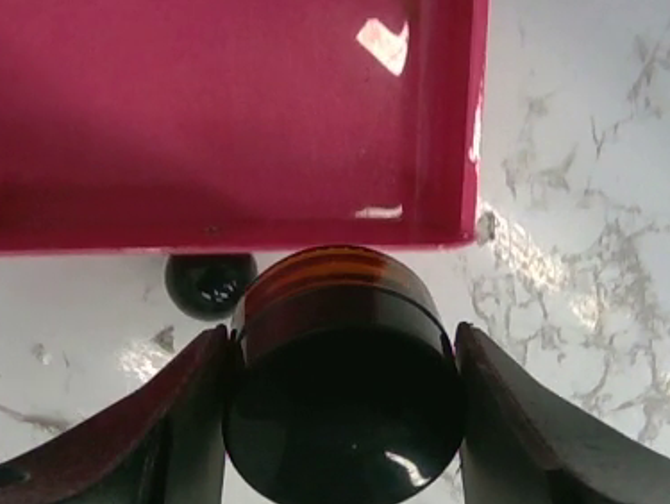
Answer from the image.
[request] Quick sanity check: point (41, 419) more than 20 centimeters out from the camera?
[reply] yes
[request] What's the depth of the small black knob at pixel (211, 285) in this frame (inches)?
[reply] It's about 8.9 inches away.
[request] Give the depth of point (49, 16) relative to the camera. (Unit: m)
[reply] Approximately 0.234 meters.
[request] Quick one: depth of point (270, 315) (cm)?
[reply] It's roughly 13.2 centimeters from the lens.
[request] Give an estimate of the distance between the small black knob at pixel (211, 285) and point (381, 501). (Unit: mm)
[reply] Looks like 113 millimeters.
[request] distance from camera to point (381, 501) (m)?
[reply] I'd say 0.132 meters.
